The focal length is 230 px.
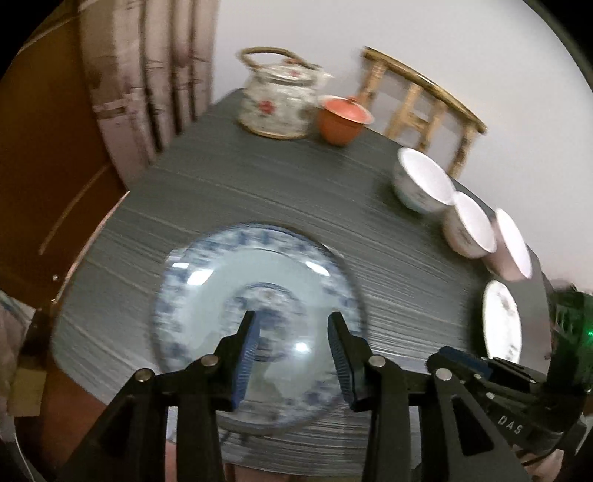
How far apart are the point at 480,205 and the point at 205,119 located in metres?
0.682

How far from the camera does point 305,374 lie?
188 mm

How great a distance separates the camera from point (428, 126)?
47.2cm

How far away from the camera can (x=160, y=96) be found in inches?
18.48

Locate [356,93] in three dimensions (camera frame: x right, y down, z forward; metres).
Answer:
(0.190, -0.483, 0.534)

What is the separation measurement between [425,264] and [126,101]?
0.785 metres

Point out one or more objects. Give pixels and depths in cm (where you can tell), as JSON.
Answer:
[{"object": "white floral plate", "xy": [500, 323]}, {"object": "wooden chair", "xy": [419, 96], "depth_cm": 45.1}, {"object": "blue-and-white patterned plate", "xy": [256, 293], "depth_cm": 21.4}]

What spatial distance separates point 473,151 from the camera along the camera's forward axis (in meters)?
0.502

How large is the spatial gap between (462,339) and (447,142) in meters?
0.605

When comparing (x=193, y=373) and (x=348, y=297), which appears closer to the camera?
(x=193, y=373)

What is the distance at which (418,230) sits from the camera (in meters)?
0.322

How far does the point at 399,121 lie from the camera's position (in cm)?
48.6

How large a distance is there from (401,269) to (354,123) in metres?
0.232

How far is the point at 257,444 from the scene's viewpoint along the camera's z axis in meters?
0.155

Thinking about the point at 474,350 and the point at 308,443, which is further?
the point at 474,350

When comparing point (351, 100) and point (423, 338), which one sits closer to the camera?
point (423, 338)

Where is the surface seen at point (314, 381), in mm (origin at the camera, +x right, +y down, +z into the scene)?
(20, 114, 183)

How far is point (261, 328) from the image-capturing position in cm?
20.0
